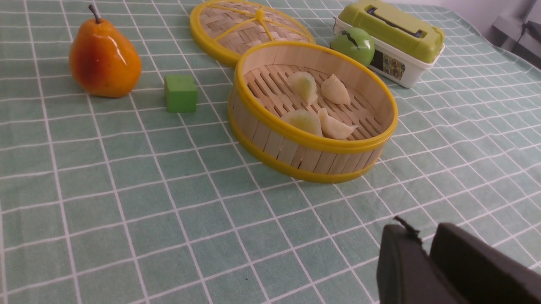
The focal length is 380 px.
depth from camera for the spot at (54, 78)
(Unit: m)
Roughly 0.47 m.
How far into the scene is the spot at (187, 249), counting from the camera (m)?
It's roughly 0.36 m from the lens.
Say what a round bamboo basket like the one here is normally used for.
It is normally used for steaming food such as dumplings.
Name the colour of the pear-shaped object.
The pear-shaped object is orange.
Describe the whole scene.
A round bamboo basket with yellow rims sits on a greyish-green surface marked with a grid of pale lines, holding several pale dumpling-like pieces. Around it are a pear-shaped object, a small cube, a round woven lid, a green fruit-like item and a small container with a lid. Dark gripper fingers show at the lower right.
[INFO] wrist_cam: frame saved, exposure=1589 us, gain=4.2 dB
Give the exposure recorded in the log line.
1589 us
